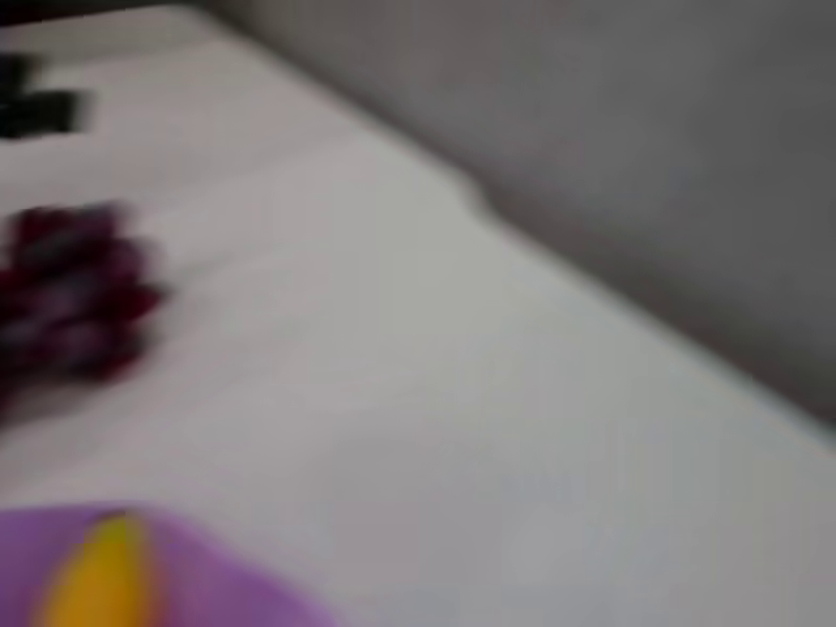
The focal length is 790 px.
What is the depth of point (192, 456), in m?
0.36
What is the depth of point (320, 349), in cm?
43.5
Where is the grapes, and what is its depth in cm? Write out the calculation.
Position in the image: (72, 295)
Edges: (81, 207), (81, 378)
Size in pixels = 378 - 207 = 171 px
Real size ≈ 8.5 cm
Distance = focal length * real size / size in pixels = 790 * 8.5 / 171 = 39.3 cm
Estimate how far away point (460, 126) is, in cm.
60.2
